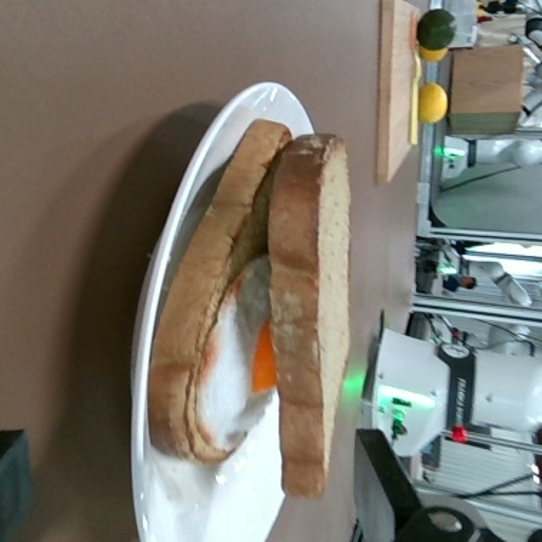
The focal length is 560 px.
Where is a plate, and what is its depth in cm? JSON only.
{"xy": [205, 515], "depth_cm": 23.4}
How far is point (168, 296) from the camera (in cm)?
19.6
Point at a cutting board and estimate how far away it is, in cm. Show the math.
Pixel: (399, 15)
Edges: (393, 175), (400, 0)
Size in the image = √((400 − 393)² + (175 − 0)²) = 175 px
Real size ≈ 24.2 cm
Depth = focal length × real size / size in the image = 560 × 24.2 / 175 = 77.4 cm
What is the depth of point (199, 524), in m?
0.227
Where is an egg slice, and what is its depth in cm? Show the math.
Pixel: (238, 376)
Edges: (225, 449), (261, 258)
Size in the image = √((261 − 225)² + (449 − 258)²) = 194 px
Real size ≈ 8.0 cm
Depth = focal length × real size / size in the image = 560 × 8.0 / 194 = 23.1 cm
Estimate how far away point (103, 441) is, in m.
0.199
